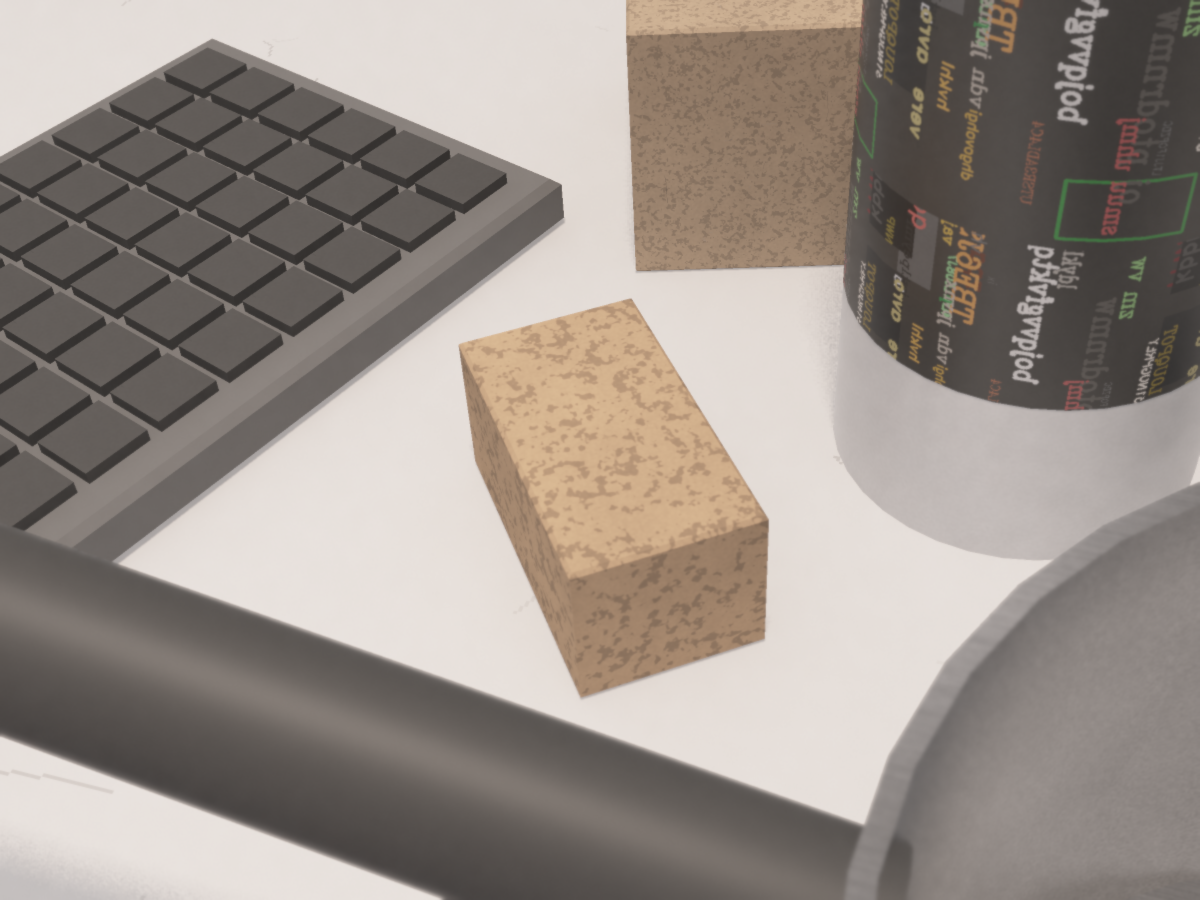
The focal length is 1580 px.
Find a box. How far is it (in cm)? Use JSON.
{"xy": [615, 496], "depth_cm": 28.3}
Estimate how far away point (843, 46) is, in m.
0.343
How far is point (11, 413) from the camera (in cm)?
33.4
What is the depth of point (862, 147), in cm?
28.4
